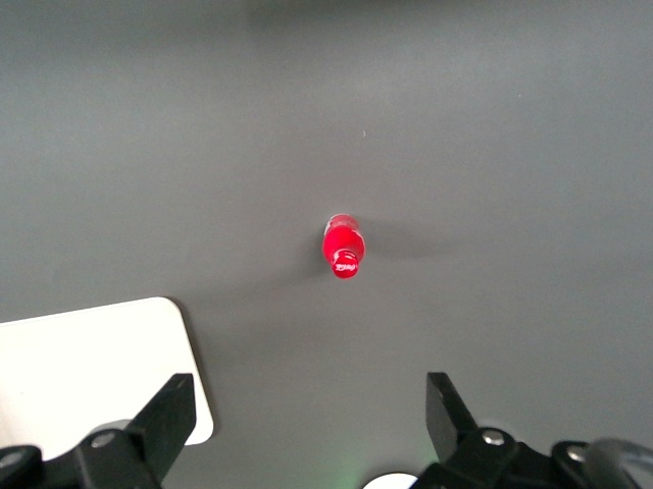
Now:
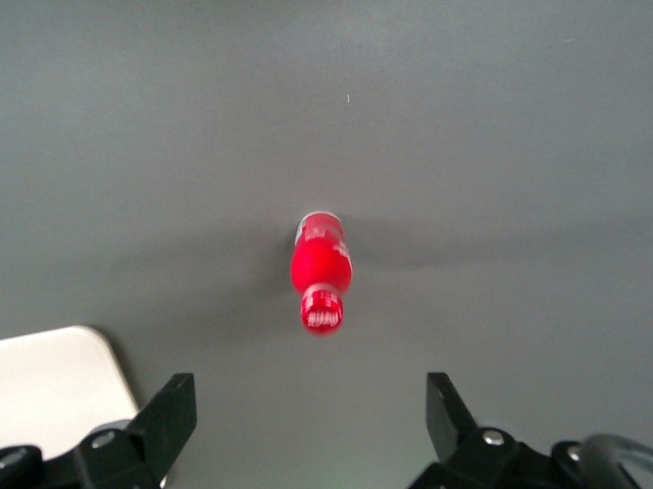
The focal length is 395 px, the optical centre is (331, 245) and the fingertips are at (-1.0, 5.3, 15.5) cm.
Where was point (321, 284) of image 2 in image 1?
[344, 248]
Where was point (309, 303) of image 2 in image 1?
[337, 259]
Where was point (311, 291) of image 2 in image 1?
[337, 252]
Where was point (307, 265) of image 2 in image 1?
[334, 240]
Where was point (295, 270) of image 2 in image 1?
[326, 245]
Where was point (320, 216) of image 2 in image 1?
[343, 216]
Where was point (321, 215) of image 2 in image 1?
[343, 215]
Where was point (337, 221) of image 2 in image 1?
[355, 220]
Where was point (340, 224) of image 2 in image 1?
[357, 222]
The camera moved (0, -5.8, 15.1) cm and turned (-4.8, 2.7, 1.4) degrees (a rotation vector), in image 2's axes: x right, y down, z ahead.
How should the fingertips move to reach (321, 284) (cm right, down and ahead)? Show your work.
Same point in image 1: (344, 248)
Lens distortion: small
With the camera's turn undone = (344, 248) rotated by (4.8, -2.7, -1.4) degrees = (325, 215)
Parallax in y = 215 - 284 = -69 px
Pixels from centre = 215 - 245 = -30 px
Depth = (focal length * move down - pixels from centre * move ahead) / parallax = (395 * (-5.8) - (-30) * 15.1) / (-69) = (-2291 - (-453)) / (-69) = -1838 / (-69) = 26.6 cm
Right of the camera = (x - centre x) * depth / focal length = (321 - 331) * 26.6 / 395 = -0.7 cm
Down from the camera = (y - centre y) * depth / focal length = (284 - 245) * 26.6 / 395 = 2.6 cm
Offset = (right, down, depth) - fingertips = (-0.7, 2.6, 26.6) - (-1.0, 5.3, 15.5) = (0.3, -2.7, 11.1) cm
Between the fingers? no
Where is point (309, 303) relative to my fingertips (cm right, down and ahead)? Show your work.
Same point in image 1: (337, 259)
Lens distortion: small
With the camera's turn undone = (337, 259) rotated by (4.8, -2.7, -1.4) degrees = (318, 226)
Parallax in y = 226 - 303 = -77 px
Pixels from centre = 226 - 245 = -19 px
Depth = (focal length * move down - pixels from centre * move ahead) / parallax = (395 * (-5.8) - (-19) * 15.1) / (-77) = (-2291 - (-286.9)) / (-77) = -2004.1 / (-77) = 26.0 cm
Right of the camera = (x - centre x) * depth / focal length = (309 - 331) * 26.0 / 395 = -1.4 cm
Down from the camera = (y - centre y) * depth / focal length = (303 - 245) * 26.0 / 395 = 3.8 cm
Offset = (right, down, depth) - fingertips = (-1.4, 3.8, 26.0) - (-1.0, 5.3, 15.5) = (-0.4, -1.5, 10.5) cm
Between the fingers? no
